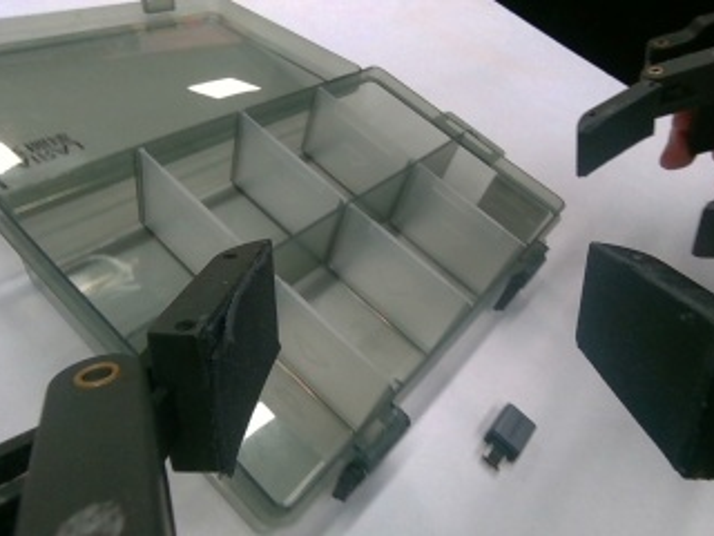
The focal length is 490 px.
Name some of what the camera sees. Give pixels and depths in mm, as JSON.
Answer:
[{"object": "upright dividers", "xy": [244, 168], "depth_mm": 227}]

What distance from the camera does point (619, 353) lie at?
74 millimetres

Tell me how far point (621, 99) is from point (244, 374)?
184 mm

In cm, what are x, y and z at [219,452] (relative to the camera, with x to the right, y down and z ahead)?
(-1.8, 2.5, 6.6)

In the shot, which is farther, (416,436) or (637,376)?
(416,436)

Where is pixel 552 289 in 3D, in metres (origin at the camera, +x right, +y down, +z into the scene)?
(0.106, 0.011, 0.257)

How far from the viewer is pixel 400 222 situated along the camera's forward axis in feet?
0.804

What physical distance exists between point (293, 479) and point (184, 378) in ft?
0.388

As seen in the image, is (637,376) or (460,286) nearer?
(637,376)

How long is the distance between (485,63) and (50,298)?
367mm

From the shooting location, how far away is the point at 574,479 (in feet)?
0.628

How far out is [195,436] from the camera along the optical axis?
2.54 inches

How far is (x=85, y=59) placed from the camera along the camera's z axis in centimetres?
27.0

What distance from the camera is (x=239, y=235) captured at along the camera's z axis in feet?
0.735

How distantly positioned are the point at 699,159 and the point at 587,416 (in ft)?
1.054

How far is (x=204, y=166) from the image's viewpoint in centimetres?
23.3

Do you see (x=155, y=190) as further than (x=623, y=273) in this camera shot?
Yes

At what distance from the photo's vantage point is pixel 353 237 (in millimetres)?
202
